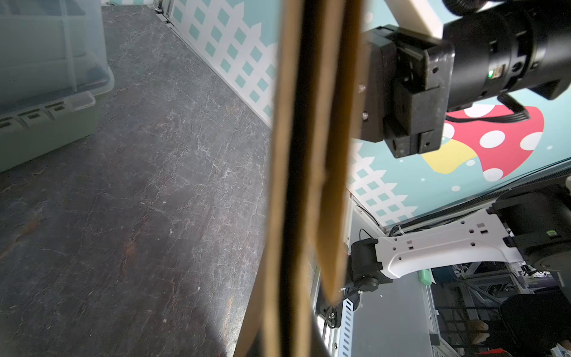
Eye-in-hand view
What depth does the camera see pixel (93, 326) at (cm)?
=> 23.0 centimetres
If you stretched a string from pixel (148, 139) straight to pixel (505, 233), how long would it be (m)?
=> 0.591 metres
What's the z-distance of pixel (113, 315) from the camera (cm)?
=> 24.3 centimetres
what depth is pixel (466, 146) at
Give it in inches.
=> 20.9 inches
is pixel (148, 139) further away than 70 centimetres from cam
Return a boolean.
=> False
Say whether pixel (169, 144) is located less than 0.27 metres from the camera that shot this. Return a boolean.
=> False
